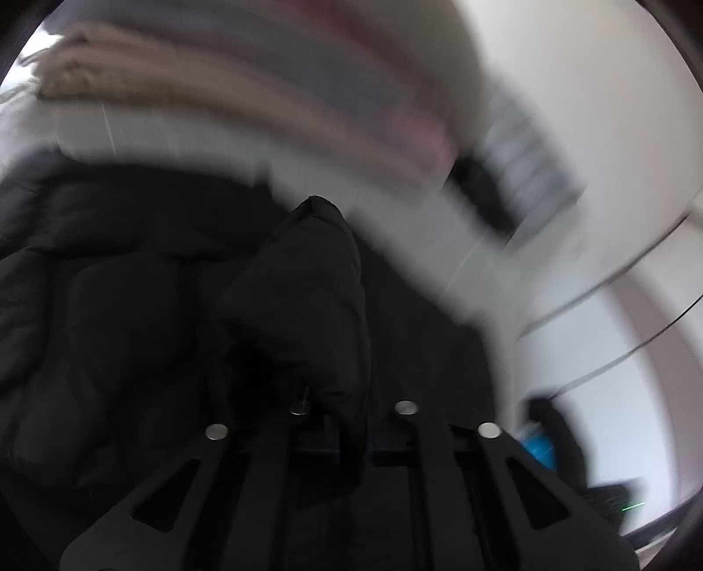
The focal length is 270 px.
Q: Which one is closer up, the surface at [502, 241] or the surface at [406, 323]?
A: surface at [406, 323]
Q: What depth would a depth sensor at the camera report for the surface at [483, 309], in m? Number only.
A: 0.513
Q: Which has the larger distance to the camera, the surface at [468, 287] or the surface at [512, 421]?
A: surface at [468, 287]
